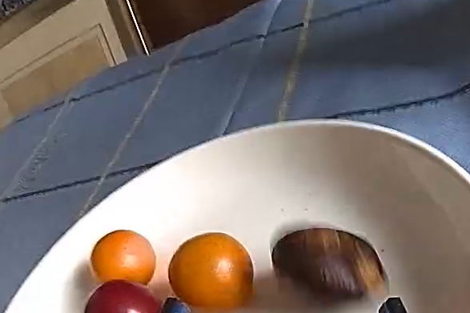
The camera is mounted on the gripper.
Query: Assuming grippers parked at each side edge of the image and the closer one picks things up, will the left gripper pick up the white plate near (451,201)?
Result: no
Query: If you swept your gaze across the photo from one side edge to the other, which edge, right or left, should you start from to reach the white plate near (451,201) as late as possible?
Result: left
